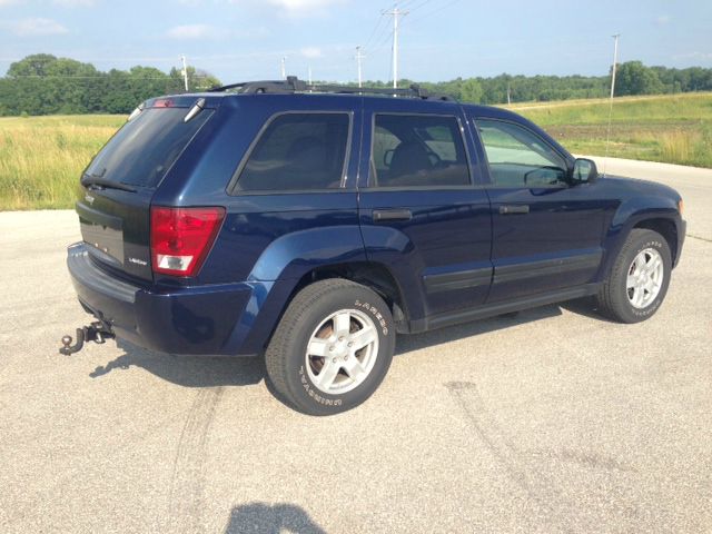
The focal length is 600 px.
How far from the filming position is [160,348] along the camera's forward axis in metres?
3.09

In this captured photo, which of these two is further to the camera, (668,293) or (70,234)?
(70,234)

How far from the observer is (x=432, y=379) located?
13.0 ft

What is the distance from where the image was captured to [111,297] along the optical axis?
3227 millimetres

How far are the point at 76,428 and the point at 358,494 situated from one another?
1.68 meters

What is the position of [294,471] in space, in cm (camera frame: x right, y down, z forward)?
(-30, 101, 295)

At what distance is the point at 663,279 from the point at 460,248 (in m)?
2.39

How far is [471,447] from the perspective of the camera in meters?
3.14

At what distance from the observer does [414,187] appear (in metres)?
3.67

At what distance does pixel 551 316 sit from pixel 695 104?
254ft

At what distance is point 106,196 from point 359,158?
146 cm

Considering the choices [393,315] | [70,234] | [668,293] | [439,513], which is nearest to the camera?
[439,513]

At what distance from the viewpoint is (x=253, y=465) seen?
3.00 metres

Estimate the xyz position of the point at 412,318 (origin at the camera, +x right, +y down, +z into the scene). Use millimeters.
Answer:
(356, 328, 3789)

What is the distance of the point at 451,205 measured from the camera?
12.4 feet

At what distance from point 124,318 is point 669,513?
2.79 metres

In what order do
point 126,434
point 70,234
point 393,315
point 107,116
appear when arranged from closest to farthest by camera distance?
point 126,434 → point 393,315 → point 70,234 → point 107,116

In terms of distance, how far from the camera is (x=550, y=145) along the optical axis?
4.43 meters

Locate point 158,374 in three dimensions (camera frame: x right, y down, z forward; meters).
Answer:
(-1.33, 0.73, 4.04)

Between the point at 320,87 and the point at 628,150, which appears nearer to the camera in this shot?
the point at 320,87

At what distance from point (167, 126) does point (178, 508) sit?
199 cm

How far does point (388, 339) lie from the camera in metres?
3.67

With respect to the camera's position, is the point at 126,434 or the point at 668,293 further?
the point at 668,293
